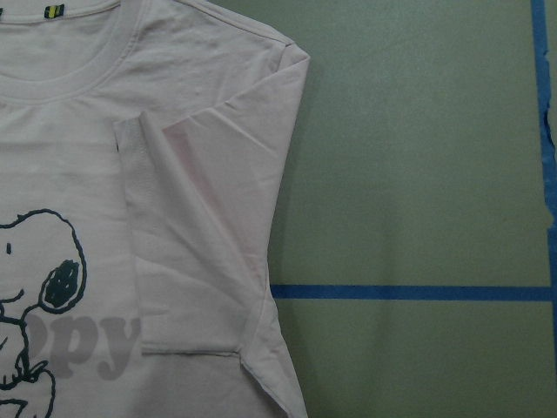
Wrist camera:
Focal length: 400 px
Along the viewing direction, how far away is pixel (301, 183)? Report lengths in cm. Roughly 30.0cm.
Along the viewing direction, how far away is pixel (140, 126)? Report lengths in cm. Roughly 31.1cm.
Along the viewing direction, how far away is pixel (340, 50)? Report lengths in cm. Roughly 31.1cm.
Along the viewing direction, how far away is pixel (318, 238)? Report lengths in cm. Roughly 29.4cm.
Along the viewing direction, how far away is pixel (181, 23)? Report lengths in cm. Roughly 32.2cm.
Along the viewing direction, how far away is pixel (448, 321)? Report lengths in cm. Roughly 28.0cm.
